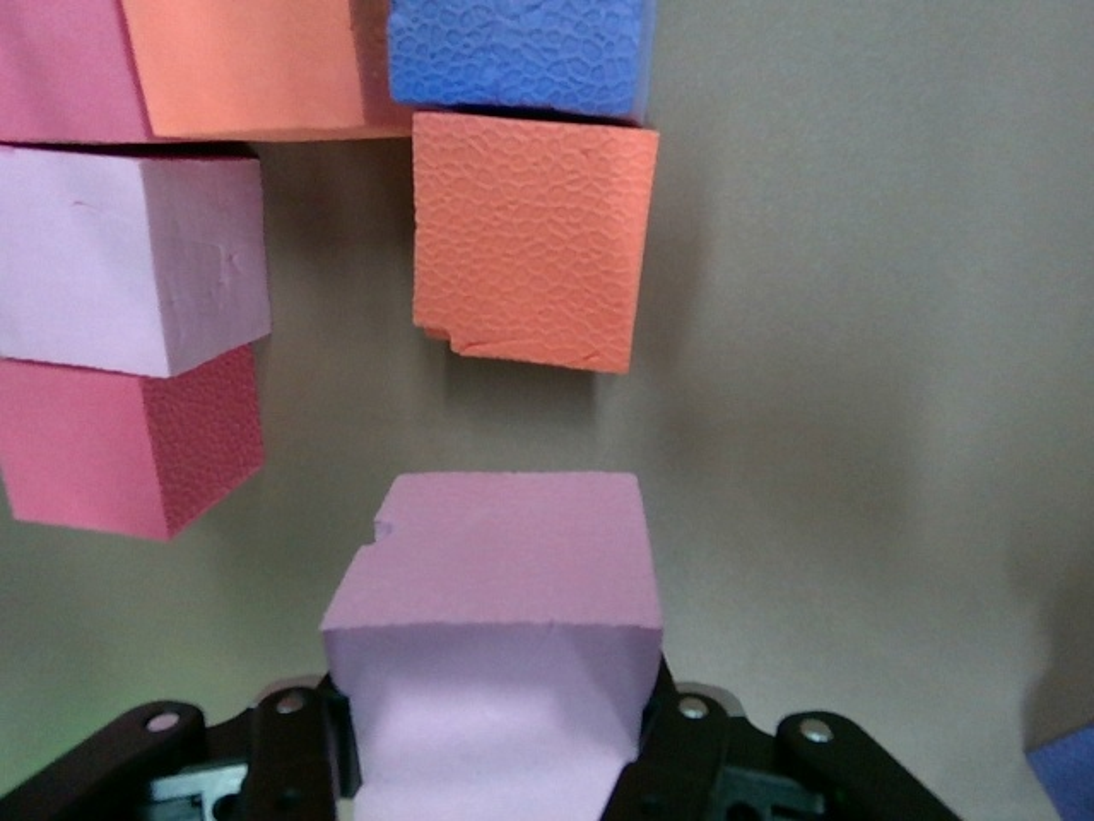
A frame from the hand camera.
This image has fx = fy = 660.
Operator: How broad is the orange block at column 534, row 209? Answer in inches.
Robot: 2.2 inches
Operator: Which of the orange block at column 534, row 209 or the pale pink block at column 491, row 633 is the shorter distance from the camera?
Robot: the pale pink block
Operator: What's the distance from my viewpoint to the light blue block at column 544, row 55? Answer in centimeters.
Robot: 14.8 centimeters
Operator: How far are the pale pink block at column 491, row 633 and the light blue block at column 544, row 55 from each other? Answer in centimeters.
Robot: 12.4 centimeters
